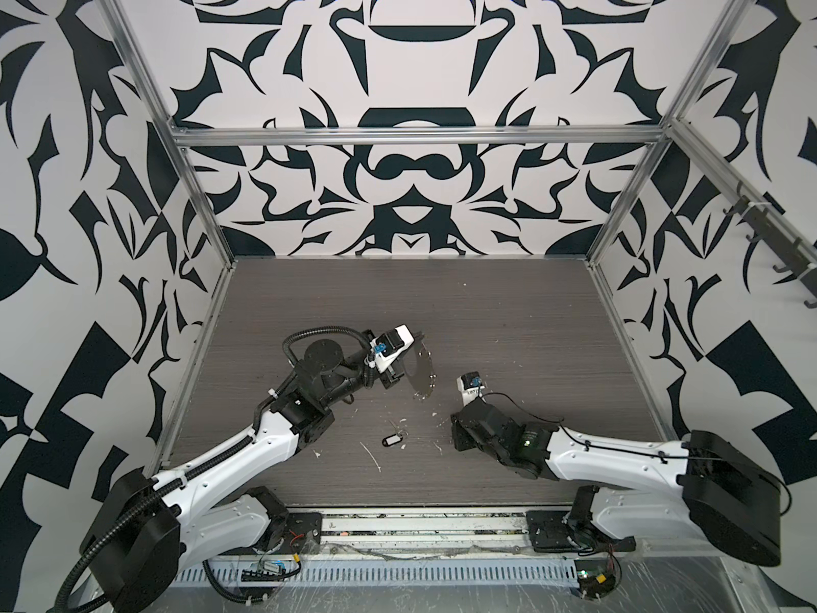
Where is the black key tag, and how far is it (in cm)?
(390, 440), 87.5 cm
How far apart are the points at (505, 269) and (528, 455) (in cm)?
74.0
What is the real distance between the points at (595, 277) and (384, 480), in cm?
93.3
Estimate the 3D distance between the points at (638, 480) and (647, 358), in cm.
65.5
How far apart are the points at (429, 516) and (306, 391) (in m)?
0.406
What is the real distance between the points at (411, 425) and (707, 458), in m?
0.549
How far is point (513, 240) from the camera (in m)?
1.253
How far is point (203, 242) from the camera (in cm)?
115.9
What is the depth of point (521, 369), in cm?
98.7
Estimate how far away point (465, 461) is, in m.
0.862
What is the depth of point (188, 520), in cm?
43.5
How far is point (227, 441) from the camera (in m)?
0.508
